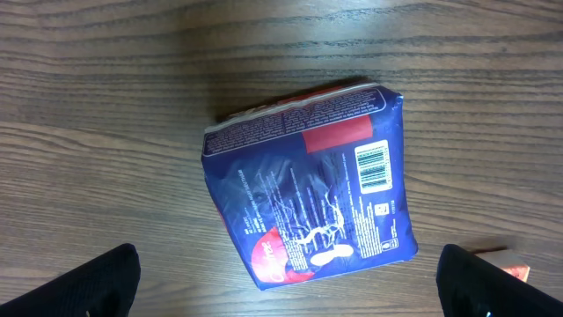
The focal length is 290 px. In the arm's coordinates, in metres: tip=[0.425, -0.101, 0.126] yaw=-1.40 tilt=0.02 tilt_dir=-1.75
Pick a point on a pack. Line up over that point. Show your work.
Pack: pixel (302, 158)
Going straight down, the gripper lands at: (278, 160)
Offset right in the image ≈ 0.013 m
Offset up in the image ≈ 0.002 m
Image right, in the arm's axes = (cos(yaw), sin(yaw)) = (cos(-1.40), sin(-1.40)) = (0.170, -0.985)
Image up, in the arm's axes = (-sin(yaw), cos(yaw)) = (0.985, 0.170)
Move = offset right · image right + offset up · image up = 0.013 · (0.170, -0.985) + 0.002 · (0.985, 0.170) = (0.004, -0.012) m
Goal = tip + move = (0.425, -0.101) + (0.004, -0.012) = (0.429, -0.113) m
Distance to move = √(0.004² + (-0.012)²) = 0.013 m
Lined up before moving (within 0.02 m)? 0.013 < 0.02, so yes
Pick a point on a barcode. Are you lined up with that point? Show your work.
Barcode: pixel (372, 153)
Going straight down, the gripper lands at: (278, 160)
Offset right in the image ≈ 0.053 m
Offset up in the image ≈ 0.005 m
Image right, in the arm's axes = (cos(yaw), sin(yaw)) = (cos(-1.40), sin(-1.40)) = (0.170, -0.985)
Image up, in the arm's axes = (-sin(yaw), cos(yaw)) = (0.985, 0.170)
Move = offset right · image right + offset up · image up = 0.053 · (0.170, -0.985) + 0.005 · (0.985, 0.170) = (0.014, -0.051) m
Goal = tip + move = (0.425, -0.101) + (0.014, -0.051) = (0.439, -0.152) m
Distance to move = √(0.014² + (-0.051)²) = 0.053 m
Lined up (within 0.02 m)? 0.053 ≥ 0.02, so no
